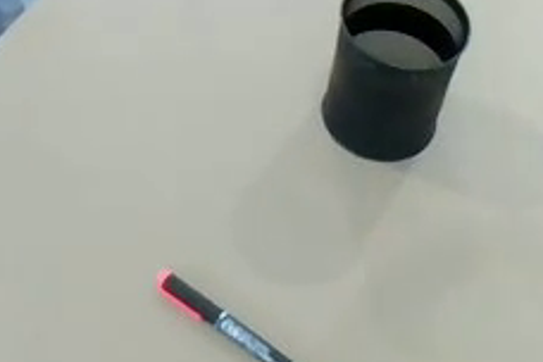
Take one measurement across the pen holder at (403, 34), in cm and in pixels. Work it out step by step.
Real span ≈ 7.0 cm
Edges: (337, 48), (445, 85)
Apparent span = √((445 - 337)² + (85 - 48)²) = 114 px
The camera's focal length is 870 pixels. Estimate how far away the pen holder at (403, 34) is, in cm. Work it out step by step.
Depth = focal length × real span / apparent span = 870 × 7.0 / 114 = 53.4 cm
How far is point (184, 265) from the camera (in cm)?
54.6
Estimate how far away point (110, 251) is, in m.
0.55
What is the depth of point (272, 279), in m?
0.54
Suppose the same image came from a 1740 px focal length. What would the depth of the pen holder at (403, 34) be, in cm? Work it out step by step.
Depth = focal length × real span / apparent span = 1740 × 7.0 / 114 = 106.8 cm
